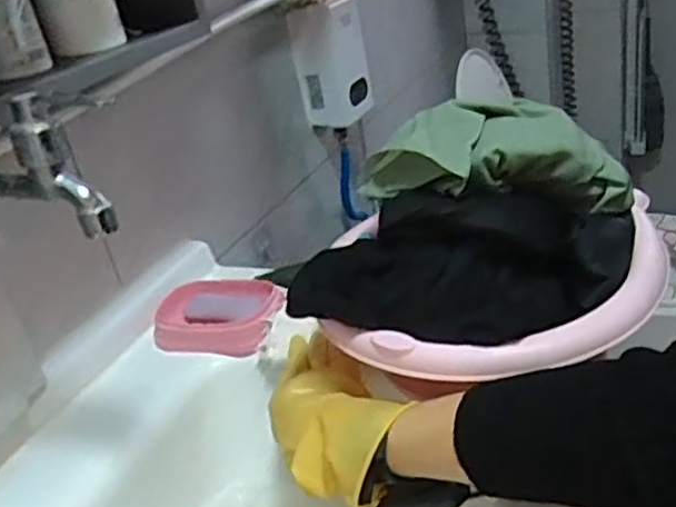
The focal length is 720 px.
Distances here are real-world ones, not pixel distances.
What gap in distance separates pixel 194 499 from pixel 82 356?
19.6cm

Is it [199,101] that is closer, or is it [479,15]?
[199,101]

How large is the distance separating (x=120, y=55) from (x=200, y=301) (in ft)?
0.891

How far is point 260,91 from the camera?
1053mm

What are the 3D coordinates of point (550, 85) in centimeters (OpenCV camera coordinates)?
(63.0, -50.1, 204.2)

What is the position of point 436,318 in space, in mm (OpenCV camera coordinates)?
(72, 47, 516)

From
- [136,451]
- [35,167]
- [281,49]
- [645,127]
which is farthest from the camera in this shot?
[645,127]

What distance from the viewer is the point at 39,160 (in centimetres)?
49.5

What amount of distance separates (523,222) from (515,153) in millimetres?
56

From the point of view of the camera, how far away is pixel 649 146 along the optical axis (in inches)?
86.18

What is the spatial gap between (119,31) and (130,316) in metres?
0.311

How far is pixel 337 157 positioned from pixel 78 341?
598mm

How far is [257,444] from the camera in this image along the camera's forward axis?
70.8 cm

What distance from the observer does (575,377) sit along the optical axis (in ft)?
1.333

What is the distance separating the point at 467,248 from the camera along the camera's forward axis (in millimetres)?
525

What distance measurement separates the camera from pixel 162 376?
74.3 cm

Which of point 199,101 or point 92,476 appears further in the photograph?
point 199,101

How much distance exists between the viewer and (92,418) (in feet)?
2.298

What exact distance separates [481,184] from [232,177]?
0.540 meters

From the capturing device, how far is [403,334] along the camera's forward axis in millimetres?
530

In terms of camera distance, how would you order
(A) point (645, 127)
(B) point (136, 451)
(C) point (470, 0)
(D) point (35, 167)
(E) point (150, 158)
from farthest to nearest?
(A) point (645, 127)
(C) point (470, 0)
(E) point (150, 158)
(B) point (136, 451)
(D) point (35, 167)

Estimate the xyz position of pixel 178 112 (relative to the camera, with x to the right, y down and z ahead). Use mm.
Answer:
(-197, -180, 956)
